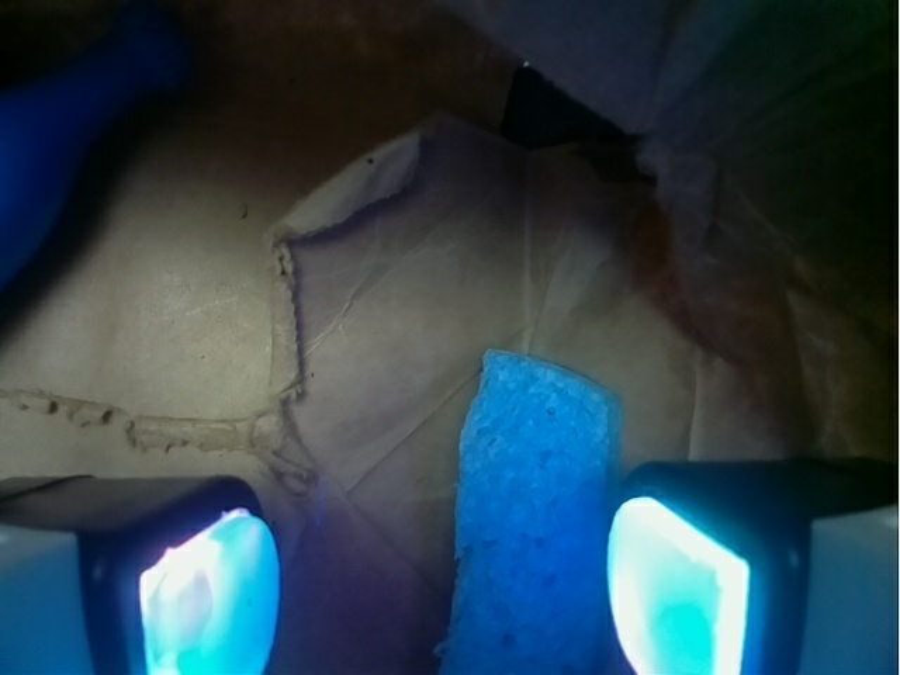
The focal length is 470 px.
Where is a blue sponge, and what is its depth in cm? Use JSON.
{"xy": [513, 626], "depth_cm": 7.7}
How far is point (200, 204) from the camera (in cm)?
8.9
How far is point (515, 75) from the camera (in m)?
0.09
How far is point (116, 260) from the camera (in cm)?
8.6
